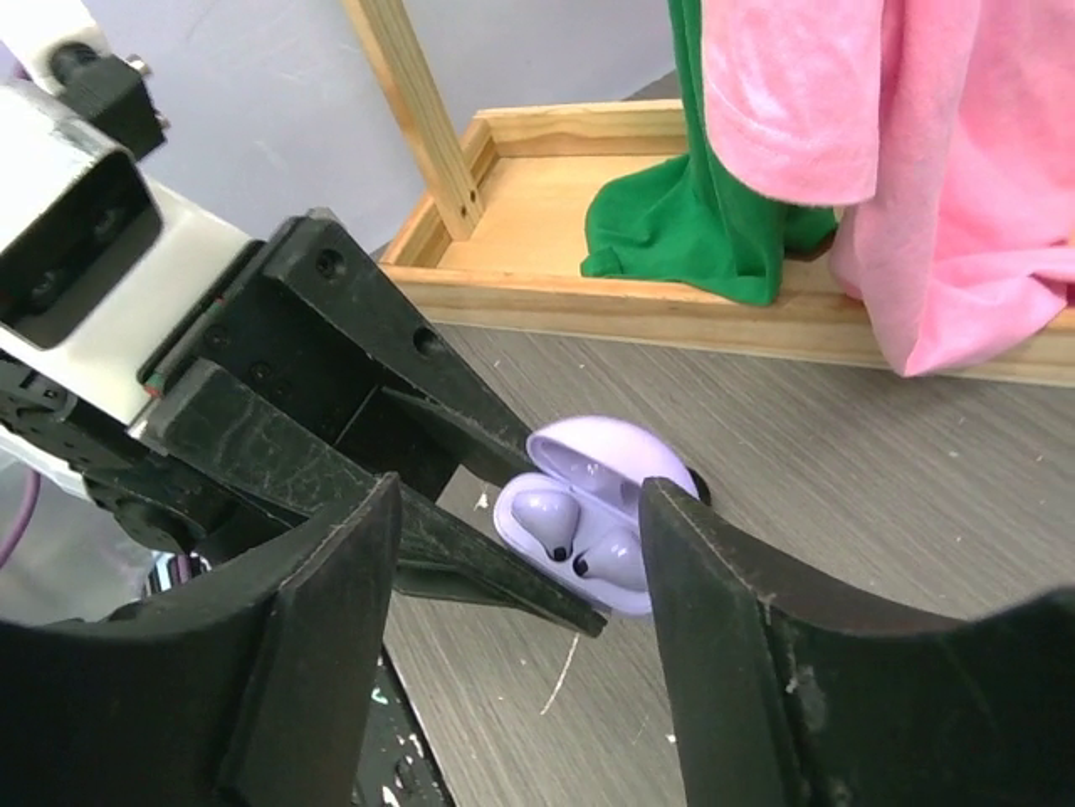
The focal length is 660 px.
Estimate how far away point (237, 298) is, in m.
0.164
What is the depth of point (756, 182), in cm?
21.9
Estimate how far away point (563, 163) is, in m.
0.642
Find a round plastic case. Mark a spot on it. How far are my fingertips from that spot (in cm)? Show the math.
Where the fingertips would meet: at (518, 490), depth ≈ 14.9 cm
Round plastic case: at (568, 516), depth ≈ 16.1 cm
Forward = object depth − fingertip depth = 16.1 − 14.9 = 1.2 cm
Right of the fingertips ≈ 1.2 cm
Down from the fingertips ≈ 0.8 cm
Distance = √(forward² + right² + down²) = √(1.2² + 1.2² + 0.8²) = 1.9 cm
